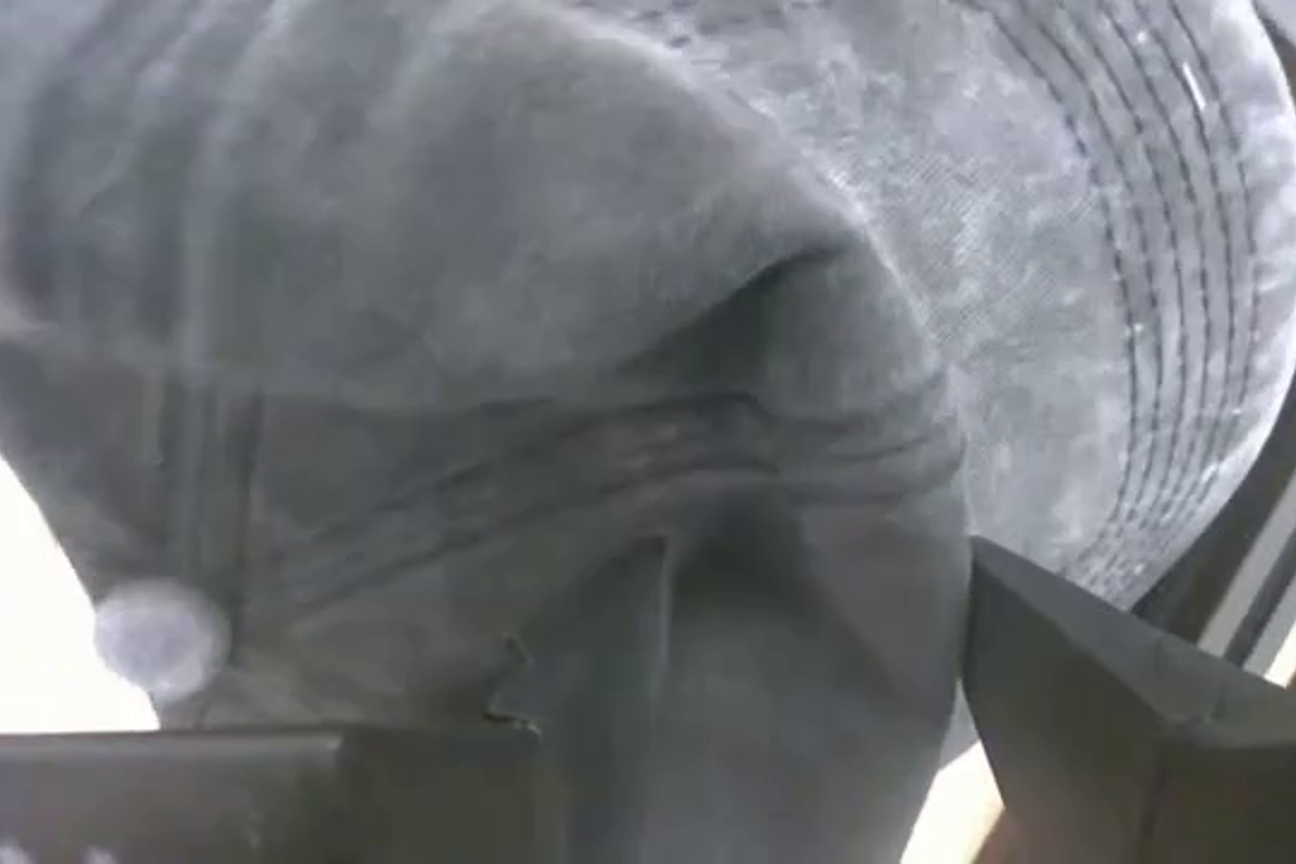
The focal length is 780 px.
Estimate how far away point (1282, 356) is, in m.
0.14
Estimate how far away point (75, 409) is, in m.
0.10
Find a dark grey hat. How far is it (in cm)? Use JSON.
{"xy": [560, 322], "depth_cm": 9.8}
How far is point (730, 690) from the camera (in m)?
0.11
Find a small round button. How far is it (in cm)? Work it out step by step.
Pixel: (159, 627)
Opposite edges: (105, 598), (216, 673)
Span in pixels = √((216 - 105)² + (673 - 598)²) = 134 px
Physical span ≈ 1.8 cm
Distance = focal length · physical span / span in pixels = 780 · 1.8 / 134 = 10.5 cm
